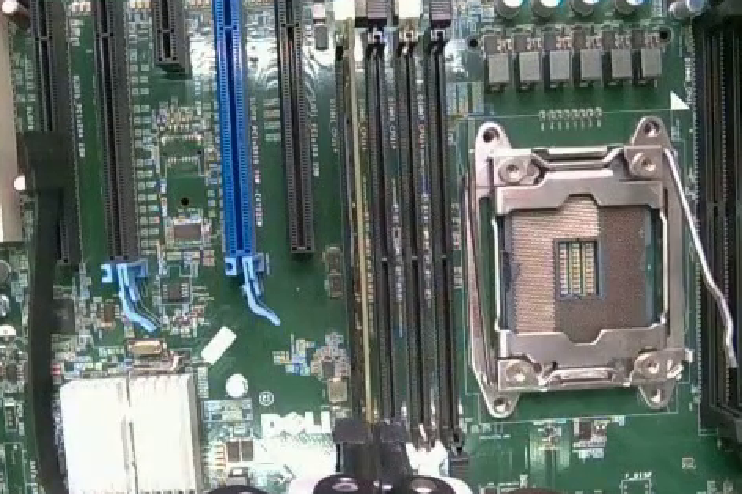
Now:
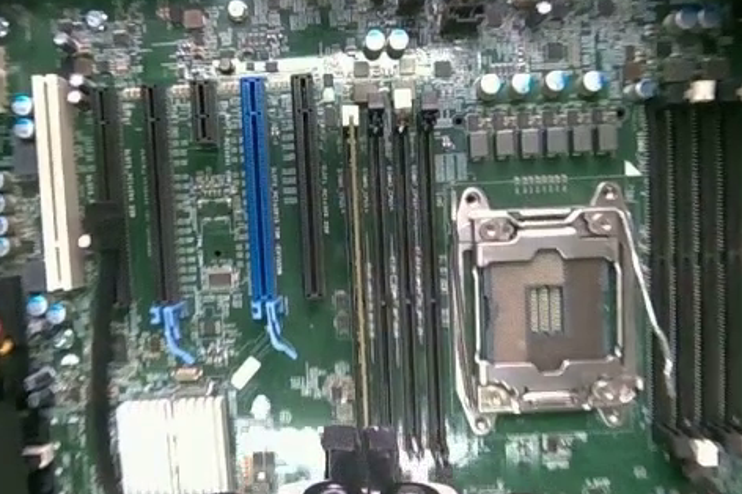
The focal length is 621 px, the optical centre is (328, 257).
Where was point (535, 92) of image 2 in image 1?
[565, 8]
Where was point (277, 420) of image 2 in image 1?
[256, 402]
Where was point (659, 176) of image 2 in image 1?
[710, 109]
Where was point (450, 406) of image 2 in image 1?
[464, 384]
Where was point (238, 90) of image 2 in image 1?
[209, 1]
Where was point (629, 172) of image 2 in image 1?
[675, 105]
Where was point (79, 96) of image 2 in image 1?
[14, 6]
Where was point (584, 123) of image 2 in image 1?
[621, 46]
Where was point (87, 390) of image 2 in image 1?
[26, 367]
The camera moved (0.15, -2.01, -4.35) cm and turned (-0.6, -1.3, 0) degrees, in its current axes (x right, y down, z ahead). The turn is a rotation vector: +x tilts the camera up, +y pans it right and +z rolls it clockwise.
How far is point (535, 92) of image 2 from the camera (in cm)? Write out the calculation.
Same point in image 1: (565, 8)
Lens distortion: small
Corrected for the turn = (565, 8) rotated by (0.6, 1.3, 0) degrees = (582, -2)
Parallax in y = -2 − 92 = -94 px
Pixels from centre = -2 − 257 = -259 px
Depth = (focal length × move down − pixels from centre × move ahead) ÷ parallax = (621 × (-2.01) − (-259) × (-4.35)) ÷ (-94) = (-1248.21 − 1126.65) ÷ (-94) = -2374.86 ÷ (-94) = 25.3 cm
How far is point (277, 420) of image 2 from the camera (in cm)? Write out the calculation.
Same point in image 1: (256, 402)
Lens distortion: small
Corrected for the turn = (256, 402) rotated by (0.6, 1.3, 0) degrees = (270, 395)
Parallax in y = 395 − 420 = -25 px
Pixels from centre = 395 − 257 = 138 px
Depth = (focal length × move down − pixels from centre × move ahead) ÷ parallax = (621 × (-2.01) − 138 × (-4.35)) ÷ (-25) = (-1248.21 − (-600.3)) ÷ (-25) = -647.91 ÷ (-25) = 25.9 cm
